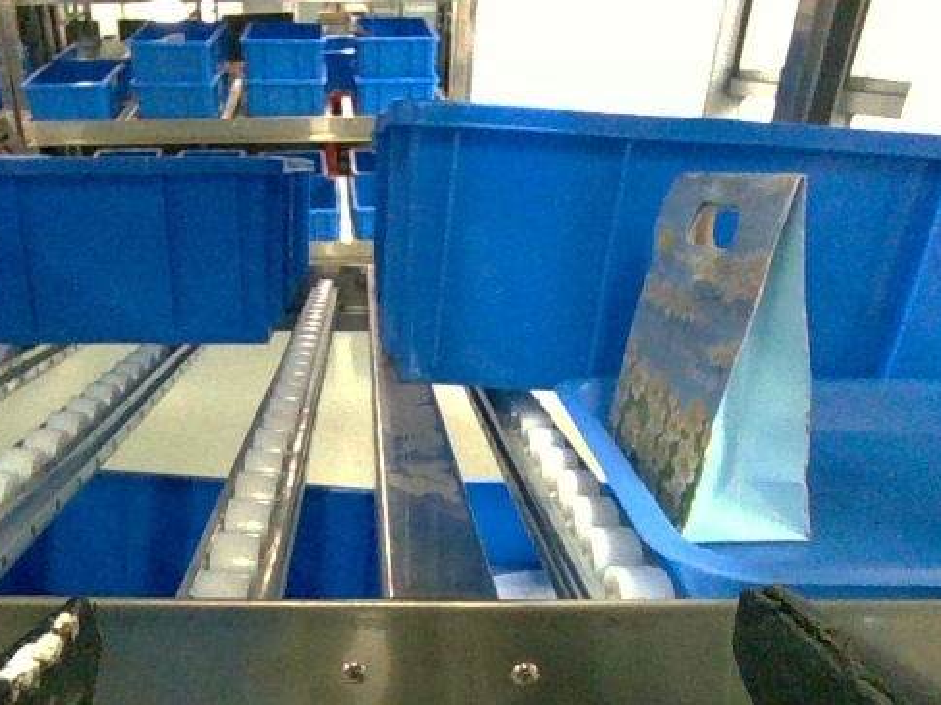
Q1. How far forward until the jaws are level with the conveyor near (284, 449)?
A1. 32.8 centimeters

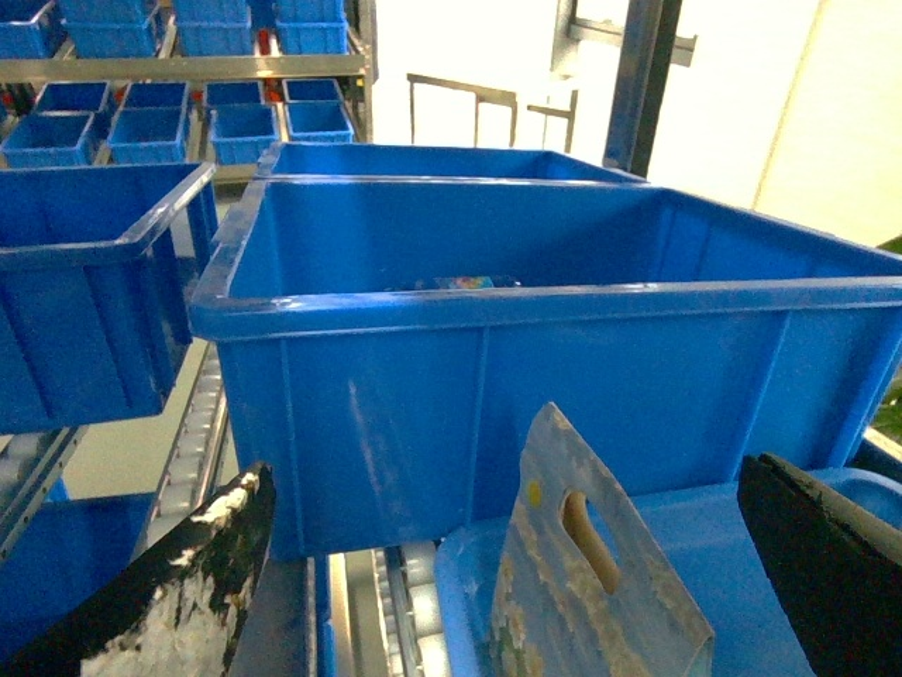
Q2. How far forward until the jaws are level with the large blue bin near (564, 367)?
A2. 18.8 centimeters

